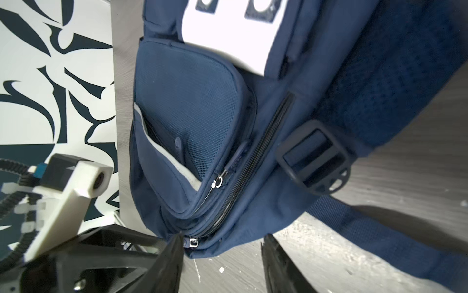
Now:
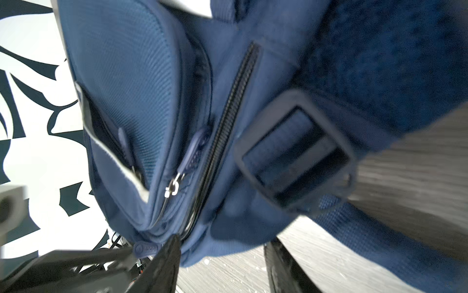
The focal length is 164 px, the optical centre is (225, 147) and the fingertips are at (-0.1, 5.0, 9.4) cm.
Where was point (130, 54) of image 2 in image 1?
[199, 89]
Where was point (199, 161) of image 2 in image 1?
[239, 164]
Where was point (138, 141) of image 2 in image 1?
[192, 148]
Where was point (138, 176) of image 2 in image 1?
[190, 171]
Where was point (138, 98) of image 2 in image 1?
[198, 117]
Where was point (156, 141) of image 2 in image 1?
[214, 146]
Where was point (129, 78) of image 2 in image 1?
[192, 104]
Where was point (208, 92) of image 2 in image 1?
[253, 118]
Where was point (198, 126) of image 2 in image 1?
[243, 139]
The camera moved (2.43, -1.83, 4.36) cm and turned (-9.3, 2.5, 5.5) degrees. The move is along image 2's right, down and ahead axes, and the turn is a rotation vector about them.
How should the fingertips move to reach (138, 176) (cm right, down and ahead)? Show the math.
Match in image 1: (190, 171)
Lens distortion: small
Corrected for the turn = (190, 171) rotated by (9.3, -2.5, -5.5) degrees = (184, 148)
Shift in x = 184 - 138 = 46 px
Pixels from centre = 184 - 225 = -41 px
Depth = (focal length * move right - pixels from centre * move ahead) / shift = (164 * 2.43 - (-41) * 4.36) / 46 = (398.52 - (-178.76)) / 46 = 577.28 / 46 = 12.5 cm
Right of the camera = (x - centre x) * depth / focal length = (138 - 225) * 12.5 / 164 = -6.6 cm
Down from the camera = (y - centre y) * depth / focal length = (176 - 147) * 12.5 / 164 = 2.2 cm
From the fingertips = (right, down, depth) - fingertips = (-6.6, 2.2, 12.5) - (-0.1, 5.0, 9.4) = (-6.5, -2.8, 3.1) cm
Is that point where the fingertips would close? no
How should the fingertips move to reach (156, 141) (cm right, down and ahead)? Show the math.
Match in image 1: (214, 146)
Lens distortion: small
Corrected for the turn = (214, 146) rotated by (9.3, -2.5, -5.5) degrees = (205, 121)
Shift in x = 205 - 156 = 49 px
Pixels from centre = 205 - 225 = -20 px
Depth = (focal length * move right - pixels from centre * move ahead) / shift = (164 * 2.43 - (-20) * 4.36) / 49 = (398.52 - (-87.2)) / 49 = 485.72 / 49 = 9.9 cm
Right of the camera = (x - centre x) * depth / focal length = (156 - 225) * 9.9 / 164 = -4.2 cm
Down from the camera = (y - centre y) * depth / focal length = (141 - 147) * 9.9 / 164 = -0.4 cm
From the fingertips = (right, down, depth) - fingertips = (-4.2, -0.4, 9.9) - (-0.1, 5.0, 9.4) = (-4.1, -5.4, 0.5) cm
Is that point where the fingertips would close? no
